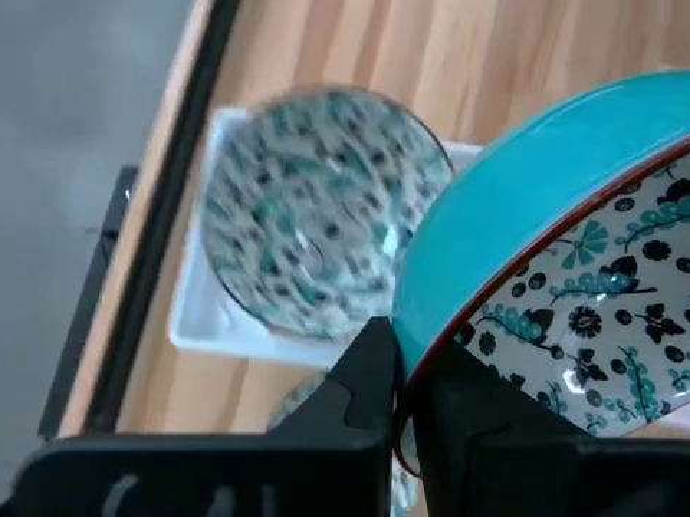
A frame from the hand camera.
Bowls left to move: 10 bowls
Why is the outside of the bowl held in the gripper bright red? It isn't red; it's turquoise.
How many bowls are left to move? There are 10 bowls left to move.
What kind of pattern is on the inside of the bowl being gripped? It has a pattern of flowers, leaves and dots in black and teal on white.
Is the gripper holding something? Yes, the gripper is holding a bowl by its rim.
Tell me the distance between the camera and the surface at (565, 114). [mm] 83
